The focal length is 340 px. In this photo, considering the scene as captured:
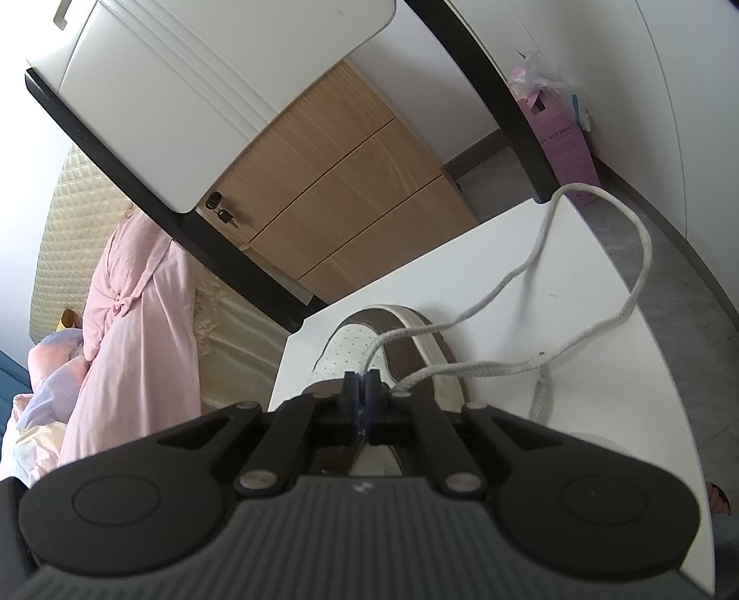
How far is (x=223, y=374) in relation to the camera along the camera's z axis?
62.8 cm

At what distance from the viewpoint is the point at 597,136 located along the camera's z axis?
53.1 cm

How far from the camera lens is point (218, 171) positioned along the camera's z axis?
0.286 meters

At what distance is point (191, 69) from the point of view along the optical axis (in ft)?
0.707

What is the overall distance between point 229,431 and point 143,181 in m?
0.346

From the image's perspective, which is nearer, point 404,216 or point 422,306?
point 422,306

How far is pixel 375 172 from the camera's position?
617 millimetres

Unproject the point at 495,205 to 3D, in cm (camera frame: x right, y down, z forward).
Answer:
(35.8, -26.7, 92.3)

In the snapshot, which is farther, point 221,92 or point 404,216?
point 404,216

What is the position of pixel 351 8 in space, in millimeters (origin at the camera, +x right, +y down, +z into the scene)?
(-11, -204, 180)

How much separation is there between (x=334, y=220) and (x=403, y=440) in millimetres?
635

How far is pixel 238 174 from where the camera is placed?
1.956 feet

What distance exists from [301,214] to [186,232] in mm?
355

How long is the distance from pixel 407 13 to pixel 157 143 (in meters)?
0.869

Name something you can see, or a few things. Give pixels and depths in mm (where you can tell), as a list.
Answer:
- looping shoelace (595, 329): 176 mm
- sneaker (369, 352)

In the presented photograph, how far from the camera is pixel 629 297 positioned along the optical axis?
0.168 m

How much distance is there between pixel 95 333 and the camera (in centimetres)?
76.6

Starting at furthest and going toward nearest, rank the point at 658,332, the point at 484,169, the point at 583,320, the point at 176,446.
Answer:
the point at 484,169 → the point at 658,332 → the point at 583,320 → the point at 176,446
